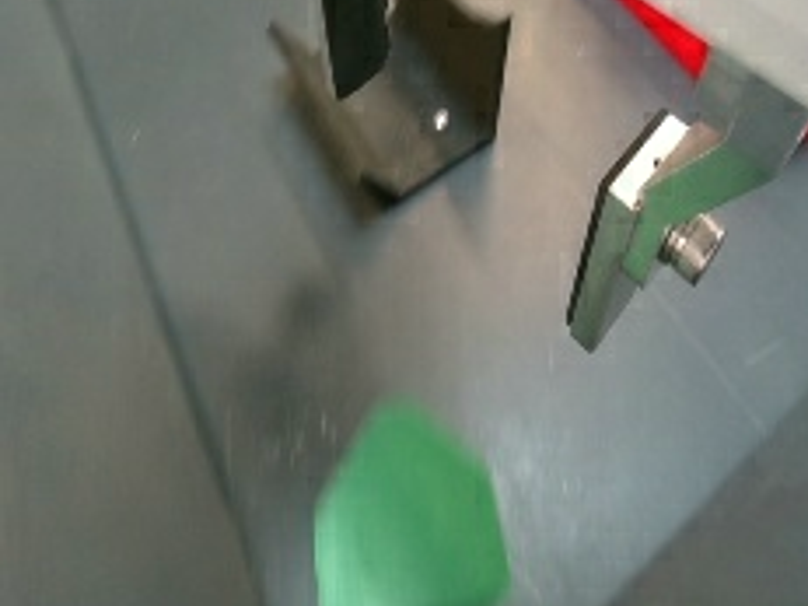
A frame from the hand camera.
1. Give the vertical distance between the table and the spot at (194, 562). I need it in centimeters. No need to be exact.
3
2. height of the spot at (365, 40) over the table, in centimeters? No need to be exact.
17
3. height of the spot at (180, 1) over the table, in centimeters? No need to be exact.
0
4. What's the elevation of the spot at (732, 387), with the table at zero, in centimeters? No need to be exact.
0
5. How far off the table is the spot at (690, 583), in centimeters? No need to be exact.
2
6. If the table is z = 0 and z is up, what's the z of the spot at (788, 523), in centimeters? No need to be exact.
4
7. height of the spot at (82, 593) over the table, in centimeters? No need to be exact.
6
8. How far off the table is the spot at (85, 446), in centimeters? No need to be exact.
5
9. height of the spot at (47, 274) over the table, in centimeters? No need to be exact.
4
